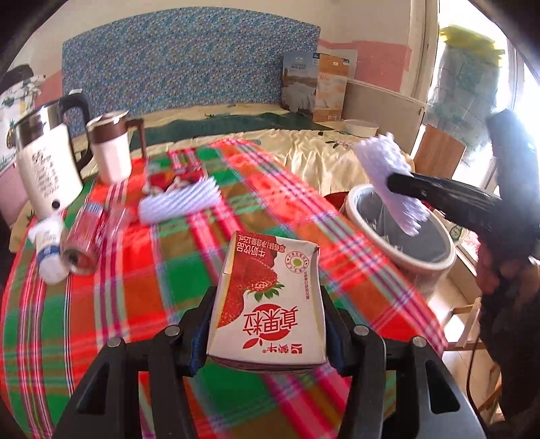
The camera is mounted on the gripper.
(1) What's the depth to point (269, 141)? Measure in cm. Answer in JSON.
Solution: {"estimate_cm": 75.3}
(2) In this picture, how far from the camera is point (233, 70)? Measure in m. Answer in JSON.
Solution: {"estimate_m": 1.116}
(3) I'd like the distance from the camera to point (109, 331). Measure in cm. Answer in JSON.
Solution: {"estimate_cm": 13.9}
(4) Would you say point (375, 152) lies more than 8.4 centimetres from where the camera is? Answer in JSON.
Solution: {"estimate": true}
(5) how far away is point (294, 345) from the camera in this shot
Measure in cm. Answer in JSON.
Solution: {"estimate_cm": 7.8}
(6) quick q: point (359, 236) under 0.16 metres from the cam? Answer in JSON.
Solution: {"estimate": false}
